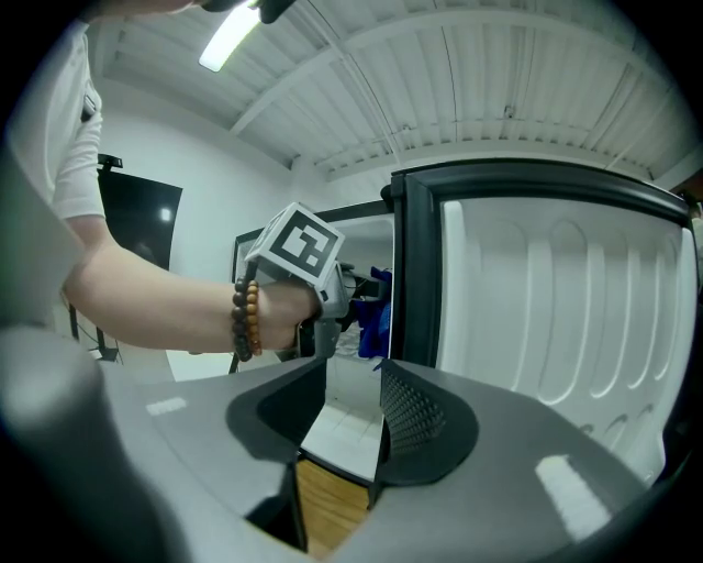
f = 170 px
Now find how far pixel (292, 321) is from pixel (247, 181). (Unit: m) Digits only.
2.148
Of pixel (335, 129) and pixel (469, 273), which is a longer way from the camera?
pixel (335, 129)
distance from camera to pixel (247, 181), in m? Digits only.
1.558
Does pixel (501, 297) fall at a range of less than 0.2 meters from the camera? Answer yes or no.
Yes
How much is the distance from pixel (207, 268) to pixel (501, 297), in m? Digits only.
1.909
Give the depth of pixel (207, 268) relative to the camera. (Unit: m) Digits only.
1.269
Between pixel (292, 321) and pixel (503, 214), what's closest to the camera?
pixel (503, 214)
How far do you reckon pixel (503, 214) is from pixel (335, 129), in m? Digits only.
2.302
